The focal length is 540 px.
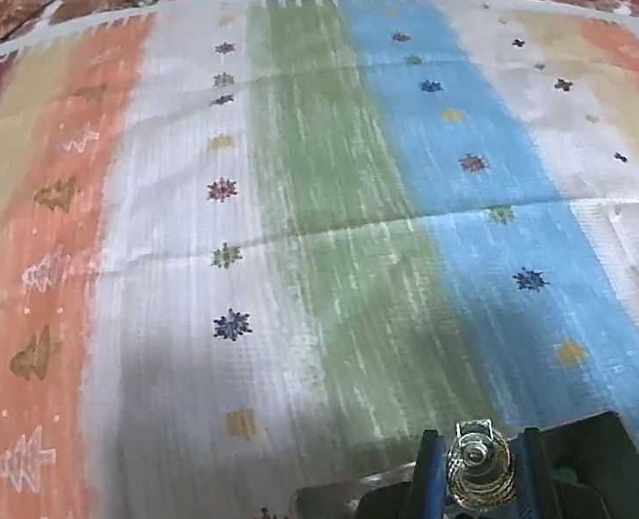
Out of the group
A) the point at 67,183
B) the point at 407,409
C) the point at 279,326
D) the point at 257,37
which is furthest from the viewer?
the point at 257,37

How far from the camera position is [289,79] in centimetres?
48.4

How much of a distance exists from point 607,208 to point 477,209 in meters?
0.110

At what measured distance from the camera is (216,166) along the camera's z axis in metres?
0.399

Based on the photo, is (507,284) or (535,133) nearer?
(507,284)

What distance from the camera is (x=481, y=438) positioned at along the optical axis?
11.4 cm

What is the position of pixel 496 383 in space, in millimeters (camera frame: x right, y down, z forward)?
(97, 69, 277)

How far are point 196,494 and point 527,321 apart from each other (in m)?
0.214

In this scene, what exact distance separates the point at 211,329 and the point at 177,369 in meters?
0.031

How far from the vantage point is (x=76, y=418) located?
0.264 meters

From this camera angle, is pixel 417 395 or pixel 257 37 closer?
pixel 417 395

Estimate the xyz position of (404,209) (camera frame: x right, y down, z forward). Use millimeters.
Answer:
(59, -35, 369)

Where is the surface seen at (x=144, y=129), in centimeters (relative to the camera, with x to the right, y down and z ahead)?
(-15.5, -11.1, 43.5)

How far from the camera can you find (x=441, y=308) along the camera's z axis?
0.313m

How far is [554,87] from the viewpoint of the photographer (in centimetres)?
48.9

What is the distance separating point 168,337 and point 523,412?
205mm

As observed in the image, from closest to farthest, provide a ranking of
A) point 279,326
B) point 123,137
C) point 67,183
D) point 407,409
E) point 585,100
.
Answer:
point 407,409 < point 279,326 < point 67,183 < point 123,137 < point 585,100

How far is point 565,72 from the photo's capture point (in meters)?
0.516

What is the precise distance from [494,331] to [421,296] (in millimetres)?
49

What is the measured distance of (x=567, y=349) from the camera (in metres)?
0.289

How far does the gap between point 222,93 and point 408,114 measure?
16.9cm

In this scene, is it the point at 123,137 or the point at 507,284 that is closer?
the point at 507,284

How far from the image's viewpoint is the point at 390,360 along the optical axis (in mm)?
290
